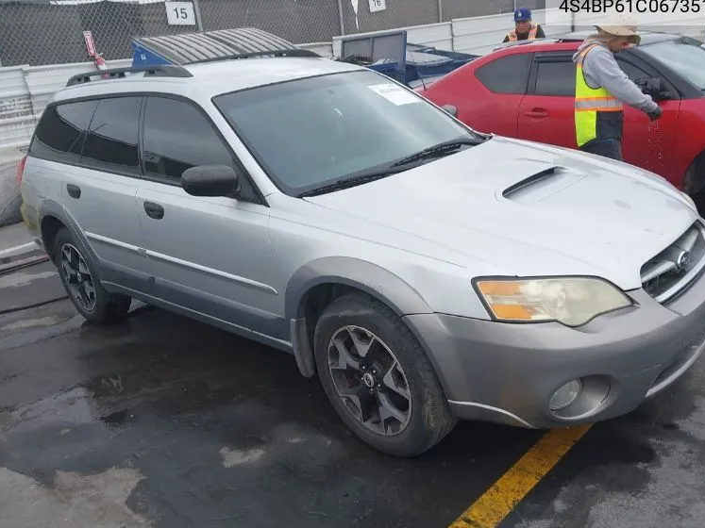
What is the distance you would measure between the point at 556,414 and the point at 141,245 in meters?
2.56

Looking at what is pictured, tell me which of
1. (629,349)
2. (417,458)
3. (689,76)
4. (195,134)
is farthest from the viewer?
(689,76)

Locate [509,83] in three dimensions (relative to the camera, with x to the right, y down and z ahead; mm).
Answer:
(1421, -1638, 6449)

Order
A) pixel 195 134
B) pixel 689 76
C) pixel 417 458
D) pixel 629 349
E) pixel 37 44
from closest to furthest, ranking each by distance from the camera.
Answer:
pixel 629 349 → pixel 417 458 → pixel 195 134 → pixel 689 76 → pixel 37 44

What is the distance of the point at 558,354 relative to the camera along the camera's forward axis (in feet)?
8.43

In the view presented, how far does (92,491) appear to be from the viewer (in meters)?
3.19

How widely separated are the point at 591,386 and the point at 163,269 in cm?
243

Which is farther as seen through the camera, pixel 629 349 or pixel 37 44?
pixel 37 44

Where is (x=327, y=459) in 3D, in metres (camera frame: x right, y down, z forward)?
(-0.12, 0.89, 3.22)

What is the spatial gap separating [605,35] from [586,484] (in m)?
3.65

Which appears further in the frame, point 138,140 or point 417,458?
point 138,140

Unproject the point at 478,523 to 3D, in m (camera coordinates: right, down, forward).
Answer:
(0.49, 1.00, 2.71)

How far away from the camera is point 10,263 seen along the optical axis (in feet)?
23.0

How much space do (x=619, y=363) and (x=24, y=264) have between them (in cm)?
600

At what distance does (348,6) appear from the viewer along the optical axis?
14241mm

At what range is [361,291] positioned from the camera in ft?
9.92

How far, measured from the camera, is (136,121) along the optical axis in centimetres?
421

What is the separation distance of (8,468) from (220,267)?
140cm

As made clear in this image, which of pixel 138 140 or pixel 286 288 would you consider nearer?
pixel 286 288

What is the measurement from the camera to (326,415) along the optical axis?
3.61 metres

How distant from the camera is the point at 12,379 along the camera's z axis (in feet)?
14.8

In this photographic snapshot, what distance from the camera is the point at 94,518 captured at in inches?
118

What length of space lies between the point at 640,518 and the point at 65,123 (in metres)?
4.26
